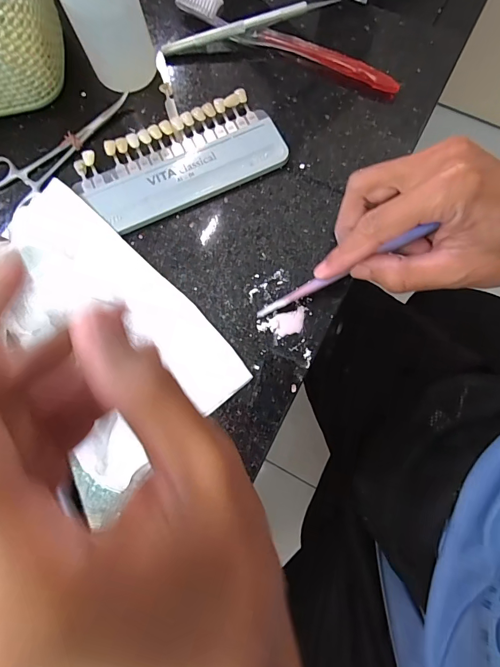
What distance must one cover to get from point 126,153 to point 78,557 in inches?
10.26

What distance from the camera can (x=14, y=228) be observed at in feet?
0.830

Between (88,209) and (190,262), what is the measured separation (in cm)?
7.8

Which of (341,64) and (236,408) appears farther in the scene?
(341,64)

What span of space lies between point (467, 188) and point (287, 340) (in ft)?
0.413

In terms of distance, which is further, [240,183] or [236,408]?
[240,183]

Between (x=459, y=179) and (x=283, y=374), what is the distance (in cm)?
13.9

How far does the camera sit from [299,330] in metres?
0.239

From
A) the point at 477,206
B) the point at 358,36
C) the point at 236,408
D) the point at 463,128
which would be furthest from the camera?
the point at 463,128

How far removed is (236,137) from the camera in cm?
26.5

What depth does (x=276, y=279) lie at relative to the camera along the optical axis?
0.247 meters

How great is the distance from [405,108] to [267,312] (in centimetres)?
19.0

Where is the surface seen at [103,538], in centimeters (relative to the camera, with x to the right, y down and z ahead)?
(-3.1, 4.4, 8.6)

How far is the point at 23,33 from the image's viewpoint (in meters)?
0.232

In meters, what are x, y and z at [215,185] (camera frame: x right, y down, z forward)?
(-0.023, -0.103, 0.258)

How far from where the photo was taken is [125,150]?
0.266m

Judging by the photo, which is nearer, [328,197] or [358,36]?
[328,197]

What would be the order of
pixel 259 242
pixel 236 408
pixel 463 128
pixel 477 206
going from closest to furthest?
pixel 477 206 → pixel 236 408 → pixel 259 242 → pixel 463 128

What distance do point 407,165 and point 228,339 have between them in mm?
142

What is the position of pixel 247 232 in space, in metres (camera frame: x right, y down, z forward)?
(-0.001, -0.069, 0.256)

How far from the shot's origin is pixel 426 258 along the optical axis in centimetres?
20.5

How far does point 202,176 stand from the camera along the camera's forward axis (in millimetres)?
260

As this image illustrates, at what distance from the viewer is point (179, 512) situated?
0.101 meters
